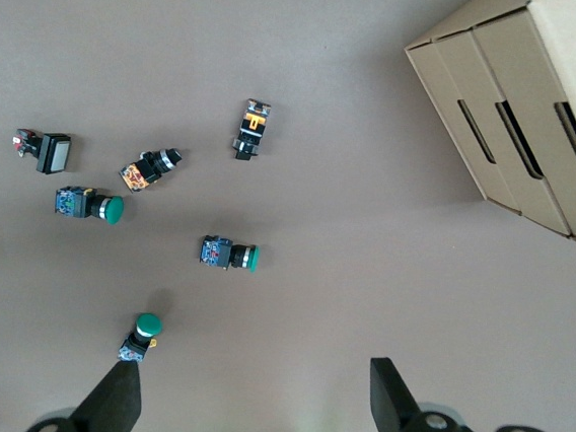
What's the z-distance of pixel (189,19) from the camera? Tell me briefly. The depth of pixel (189,19) is 47.8 centimetres.
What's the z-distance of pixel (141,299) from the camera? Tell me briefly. The depth of pixel (141,299) is 58.2 centimetres.
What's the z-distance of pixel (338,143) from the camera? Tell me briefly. The depth of pixel (338,143) is 53.1 centimetres.
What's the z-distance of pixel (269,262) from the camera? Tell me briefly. The depth of pixel (269,262) is 57.5 centimetres.
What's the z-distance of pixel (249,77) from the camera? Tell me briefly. The depth of pixel (249,77) is 50.1 centimetres.
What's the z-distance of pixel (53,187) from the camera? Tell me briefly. The depth of pixel (53,187) is 52.7 centimetres.
